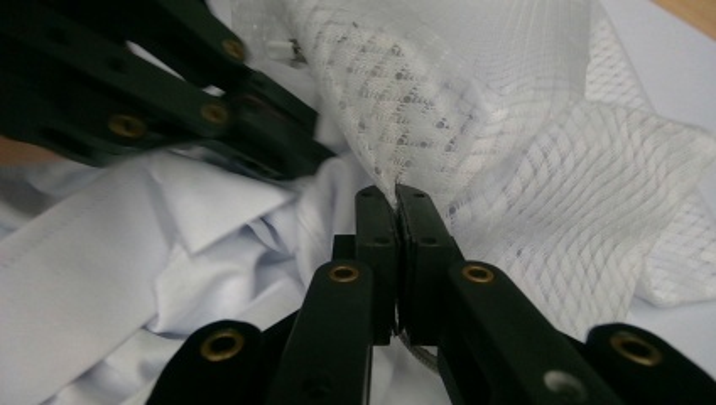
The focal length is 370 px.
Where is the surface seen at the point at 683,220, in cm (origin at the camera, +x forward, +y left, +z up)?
(21.5, -19.3, -1.1)

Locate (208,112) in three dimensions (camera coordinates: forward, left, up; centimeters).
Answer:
(9.6, 3.9, 2.4)

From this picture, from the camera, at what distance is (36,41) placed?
0.074 m

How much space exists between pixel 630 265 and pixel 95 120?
20.4cm

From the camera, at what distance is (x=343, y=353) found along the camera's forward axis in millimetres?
52

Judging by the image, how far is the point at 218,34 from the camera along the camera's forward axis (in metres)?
0.110

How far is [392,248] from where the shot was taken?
77 millimetres

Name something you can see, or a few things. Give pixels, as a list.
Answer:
- shirt [127,245]

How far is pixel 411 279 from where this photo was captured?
0.257ft

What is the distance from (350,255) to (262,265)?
0.072 metres

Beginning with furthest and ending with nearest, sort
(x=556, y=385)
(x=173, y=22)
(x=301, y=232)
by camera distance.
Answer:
(x=301, y=232)
(x=173, y=22)
(x=556, y=385)

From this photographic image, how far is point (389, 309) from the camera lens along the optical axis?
7.8cm

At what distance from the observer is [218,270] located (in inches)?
5.36

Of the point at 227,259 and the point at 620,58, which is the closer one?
the point at 227,259

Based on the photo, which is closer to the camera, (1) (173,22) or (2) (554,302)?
(1) (173,22)

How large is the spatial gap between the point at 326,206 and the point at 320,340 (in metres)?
0.075

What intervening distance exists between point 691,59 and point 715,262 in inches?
6.05

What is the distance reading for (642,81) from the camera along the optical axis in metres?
0.252
